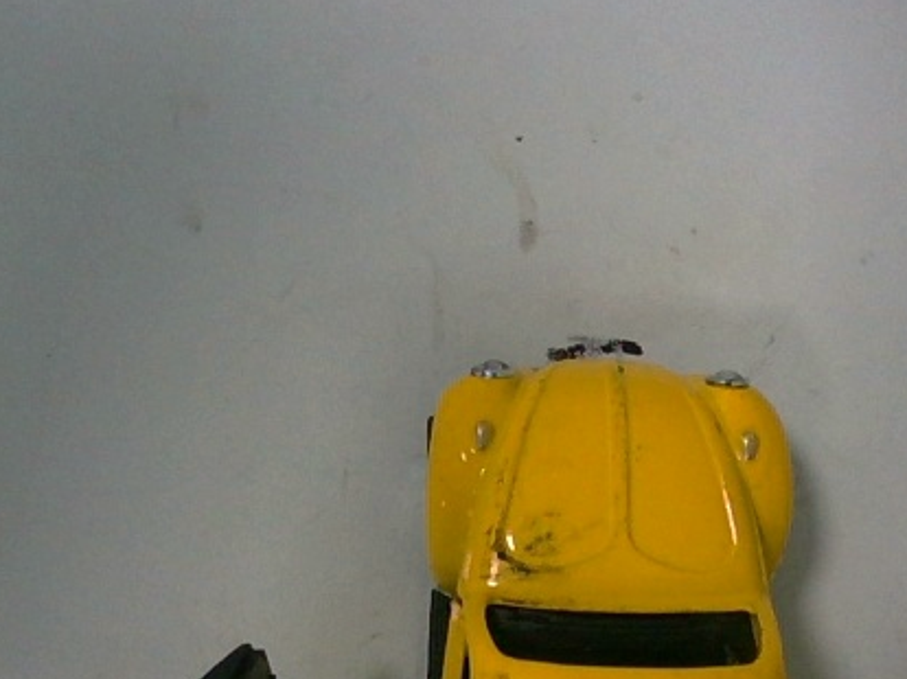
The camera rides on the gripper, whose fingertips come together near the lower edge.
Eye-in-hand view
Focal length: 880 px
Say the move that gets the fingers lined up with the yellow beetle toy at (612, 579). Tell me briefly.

Shift 3mm right and 9mm up.

